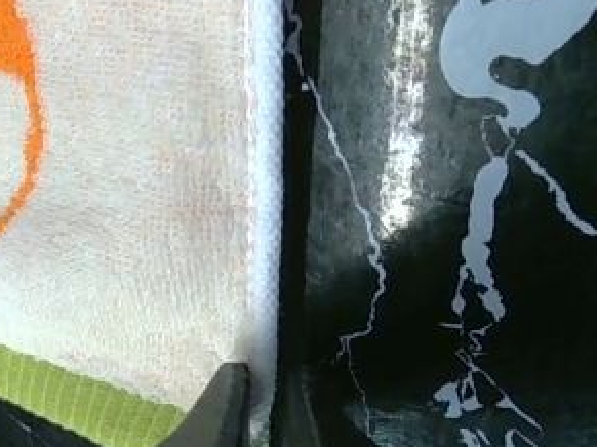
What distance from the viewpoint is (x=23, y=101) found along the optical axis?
15.1 centimetres

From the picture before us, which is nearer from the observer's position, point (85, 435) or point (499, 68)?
point (499, 68)

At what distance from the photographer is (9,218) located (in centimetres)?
16.5

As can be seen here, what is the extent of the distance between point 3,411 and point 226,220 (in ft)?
0.345

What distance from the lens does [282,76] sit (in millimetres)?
129

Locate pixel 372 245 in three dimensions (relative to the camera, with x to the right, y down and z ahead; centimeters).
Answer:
(1.2, 0.4, 13.3)

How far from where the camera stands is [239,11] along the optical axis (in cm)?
12.3

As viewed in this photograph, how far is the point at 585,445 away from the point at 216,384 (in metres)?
0.060

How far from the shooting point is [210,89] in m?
0.130

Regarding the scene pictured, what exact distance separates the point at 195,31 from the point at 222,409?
0.059m

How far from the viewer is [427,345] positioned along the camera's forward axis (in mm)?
134

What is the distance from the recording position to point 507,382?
12.9 cm

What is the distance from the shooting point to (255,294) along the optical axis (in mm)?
138

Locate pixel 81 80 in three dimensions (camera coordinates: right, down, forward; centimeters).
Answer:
(-3.8, -2.5, 14.3)

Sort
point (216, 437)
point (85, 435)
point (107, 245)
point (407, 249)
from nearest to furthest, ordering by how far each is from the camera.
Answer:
point (216, 437), point (407, 249), point (107, 245), point (85, 435)

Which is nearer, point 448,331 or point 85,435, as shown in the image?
point 448,331

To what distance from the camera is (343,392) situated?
0.481ft

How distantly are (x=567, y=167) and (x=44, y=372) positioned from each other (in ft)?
0.397

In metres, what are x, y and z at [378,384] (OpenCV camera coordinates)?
(0.014, 0.029, 0.142)

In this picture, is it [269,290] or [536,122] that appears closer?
[536,122]

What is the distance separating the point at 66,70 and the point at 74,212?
2.8 centimetres

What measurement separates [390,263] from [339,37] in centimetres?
3.7

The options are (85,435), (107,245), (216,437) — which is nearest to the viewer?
(216,437)
